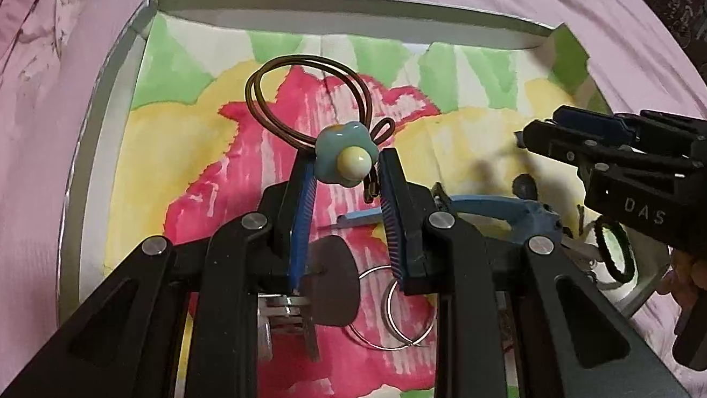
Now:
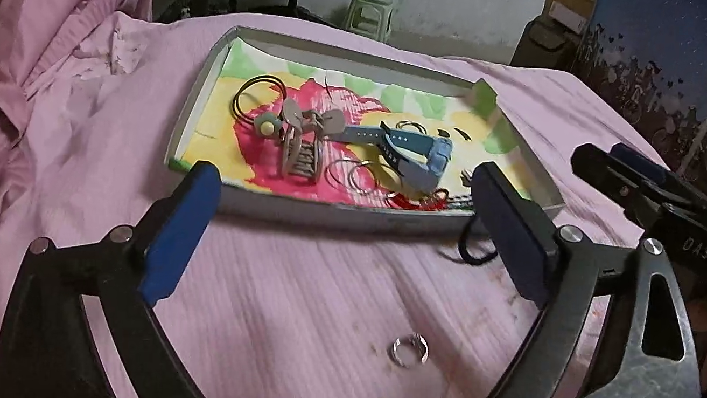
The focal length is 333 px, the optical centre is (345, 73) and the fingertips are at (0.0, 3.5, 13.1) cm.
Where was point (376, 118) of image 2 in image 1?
[419, 137]
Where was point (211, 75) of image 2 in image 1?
[111, 114]
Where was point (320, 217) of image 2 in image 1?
out of view
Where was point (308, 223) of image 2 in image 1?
out of view
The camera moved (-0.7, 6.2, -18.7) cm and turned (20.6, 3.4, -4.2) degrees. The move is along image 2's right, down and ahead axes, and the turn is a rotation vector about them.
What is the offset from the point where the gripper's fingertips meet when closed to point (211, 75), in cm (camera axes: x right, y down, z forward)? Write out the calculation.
Match in image 1: (111, 114)
Lens distortion: too large to triangulate
Depth: about 31.3 cm
Right of the camera: about -13.4 cm
Down from the camera: about 0.2 cm
Offset = (right, down, depth) - fingertips = (-13.4, 0.2, 31.3) - (0.0, 3.5, 13.1) = (-13.4, -3.3, 18.2) cm
Between the fingers? no
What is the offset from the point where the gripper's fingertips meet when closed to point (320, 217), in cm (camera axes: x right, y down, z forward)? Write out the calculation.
Match in image 1: out of view, so can't triangulate
Depth: about 20.0 cm
Right of the camera: about -1.6 cm
Down from the camera: about 9.3 cm
Offset = (right, down, depth) - fingertips = (-1.6, 9.3, 20.0) - (0.0, 3.5, 13.1) = (-1.6, 5.8, 6.9) cm
Between the fingers? no
